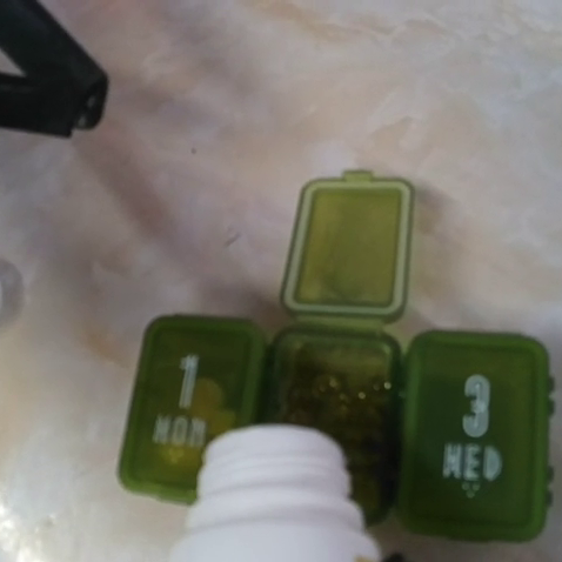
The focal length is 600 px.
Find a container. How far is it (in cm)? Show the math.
Position in the image: (472, 435)
Edges: (403, 432), (548, 440)
Size in pixels = √((548 - 403)² + (440 - 432)²) = 145 px
Real size ≈ 2.8 cm
Distance = focal length · real size / size in pixels = 600 · 2.8 / 145 = 11.6 cm
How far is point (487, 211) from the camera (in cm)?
15.6
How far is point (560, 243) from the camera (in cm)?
14.7
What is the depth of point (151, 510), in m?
0.143
